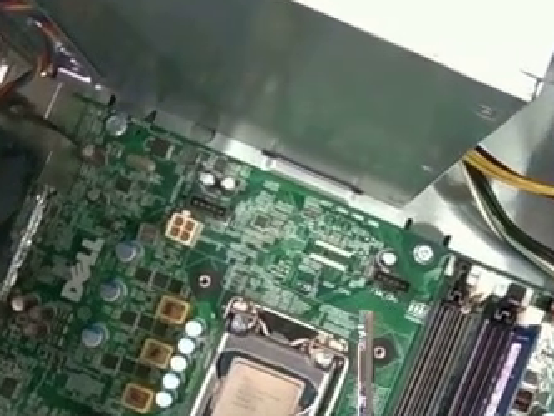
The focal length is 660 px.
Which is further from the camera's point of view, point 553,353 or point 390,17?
point 553,353

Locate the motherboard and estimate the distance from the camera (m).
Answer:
[130,383], 0.251 m

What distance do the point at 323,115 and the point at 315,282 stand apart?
8.9 cm

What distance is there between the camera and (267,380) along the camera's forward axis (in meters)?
0.251

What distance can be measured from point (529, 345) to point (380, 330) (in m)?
0.059

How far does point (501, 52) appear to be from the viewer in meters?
0.127

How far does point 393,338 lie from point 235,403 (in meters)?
0.068

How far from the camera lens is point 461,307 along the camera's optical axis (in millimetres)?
250

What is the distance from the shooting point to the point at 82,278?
0.265 metres

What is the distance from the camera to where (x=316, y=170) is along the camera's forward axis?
0.272 m

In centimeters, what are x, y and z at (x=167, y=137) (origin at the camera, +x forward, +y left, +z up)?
(27.3, 4.3, 2.8)

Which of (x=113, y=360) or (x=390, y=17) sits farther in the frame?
(x=113, y=360)

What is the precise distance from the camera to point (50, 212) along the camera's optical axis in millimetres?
269

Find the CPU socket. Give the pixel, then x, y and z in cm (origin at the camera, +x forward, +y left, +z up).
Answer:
(255,410), at (25.0, 0.9, -7.8)

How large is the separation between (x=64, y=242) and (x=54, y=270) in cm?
1.2

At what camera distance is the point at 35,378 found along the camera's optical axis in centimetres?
25.9

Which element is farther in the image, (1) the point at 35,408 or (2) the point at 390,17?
(1) the point at 35,408

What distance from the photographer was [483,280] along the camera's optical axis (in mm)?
247

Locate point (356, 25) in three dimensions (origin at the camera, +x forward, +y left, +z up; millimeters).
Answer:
(129, -15, 34)
